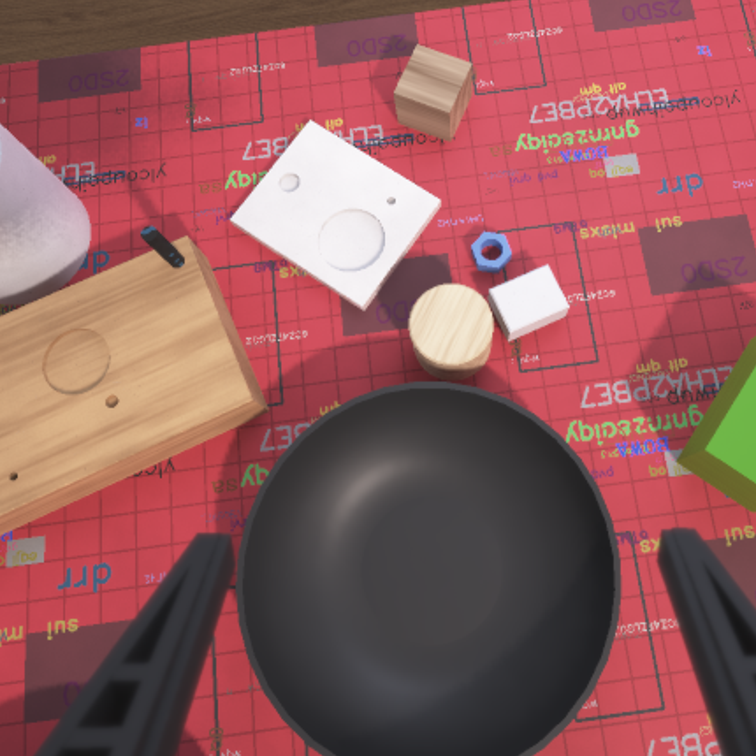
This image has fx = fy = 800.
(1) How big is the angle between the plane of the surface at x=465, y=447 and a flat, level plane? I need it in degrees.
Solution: 36 degrees
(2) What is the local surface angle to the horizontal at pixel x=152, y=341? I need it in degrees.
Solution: 0 degrees
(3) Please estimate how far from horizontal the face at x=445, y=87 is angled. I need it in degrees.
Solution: 0 degrees
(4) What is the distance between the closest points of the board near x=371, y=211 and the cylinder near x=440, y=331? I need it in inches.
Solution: 1 inch
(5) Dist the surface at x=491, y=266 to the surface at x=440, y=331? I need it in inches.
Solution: 2 inches
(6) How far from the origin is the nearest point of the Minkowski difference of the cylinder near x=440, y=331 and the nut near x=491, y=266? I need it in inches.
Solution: 1 inch
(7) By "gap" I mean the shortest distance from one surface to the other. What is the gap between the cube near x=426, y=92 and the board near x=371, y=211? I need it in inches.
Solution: 1 inch
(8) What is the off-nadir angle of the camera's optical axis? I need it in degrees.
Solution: 13 degrees
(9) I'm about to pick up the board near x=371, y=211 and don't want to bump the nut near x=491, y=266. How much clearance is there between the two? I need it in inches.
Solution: 1 inch
